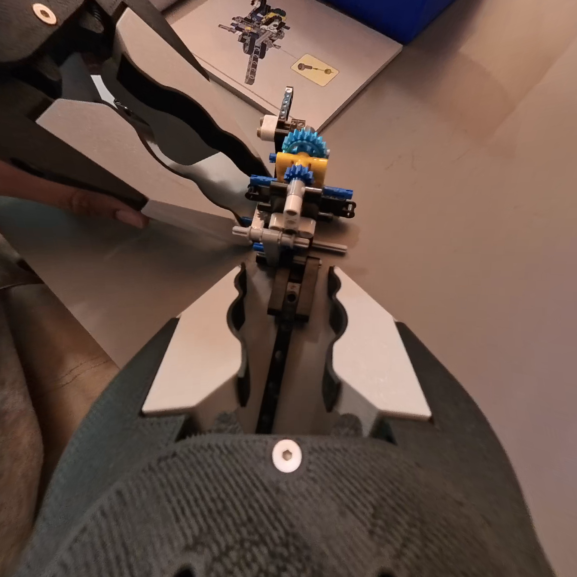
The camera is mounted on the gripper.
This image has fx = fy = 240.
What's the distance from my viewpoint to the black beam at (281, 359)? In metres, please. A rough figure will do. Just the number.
0.14
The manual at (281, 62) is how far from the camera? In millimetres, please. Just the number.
202
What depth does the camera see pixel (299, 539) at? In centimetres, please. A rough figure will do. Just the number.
4
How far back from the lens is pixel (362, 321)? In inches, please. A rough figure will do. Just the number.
4
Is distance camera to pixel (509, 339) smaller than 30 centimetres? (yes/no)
yes
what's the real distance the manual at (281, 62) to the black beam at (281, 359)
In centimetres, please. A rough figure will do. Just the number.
24
